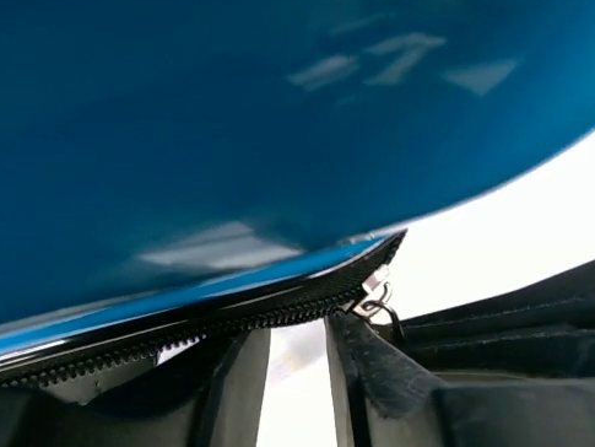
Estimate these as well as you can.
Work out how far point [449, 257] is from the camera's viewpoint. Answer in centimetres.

26.1 cm or so.

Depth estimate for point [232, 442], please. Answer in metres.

It's roughly 0.093 m from the lens.

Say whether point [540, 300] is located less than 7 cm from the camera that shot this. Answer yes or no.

no

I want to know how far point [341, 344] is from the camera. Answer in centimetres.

It's roughly 9.9 cm from the lens.

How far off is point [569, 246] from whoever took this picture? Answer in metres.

Close to 0.282 m.

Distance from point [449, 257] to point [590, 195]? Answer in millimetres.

That's roughly 107 mm.

